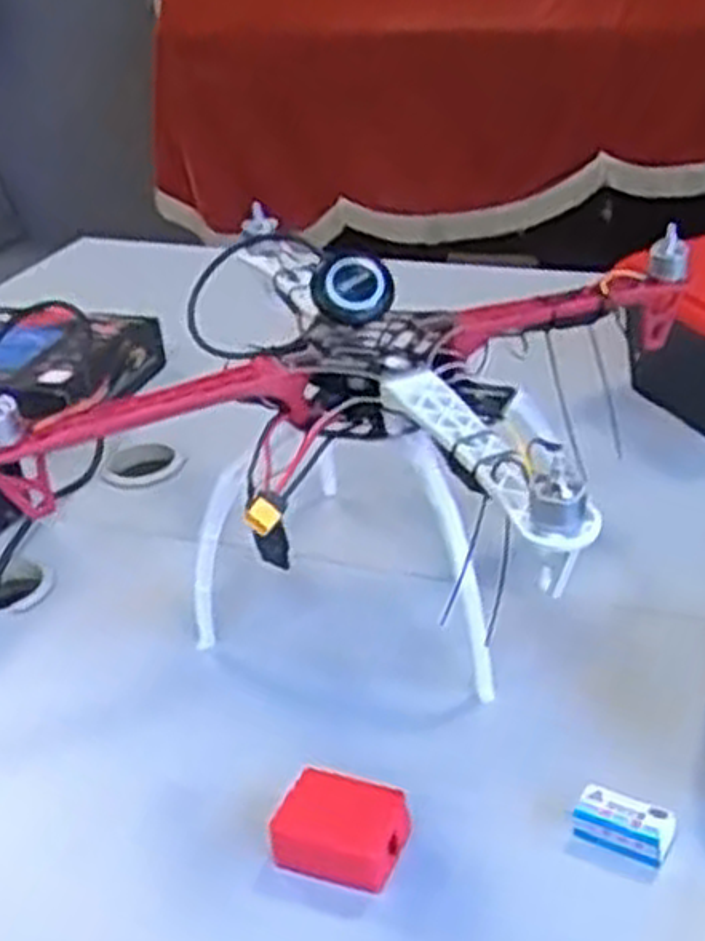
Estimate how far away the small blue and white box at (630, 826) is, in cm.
61.2
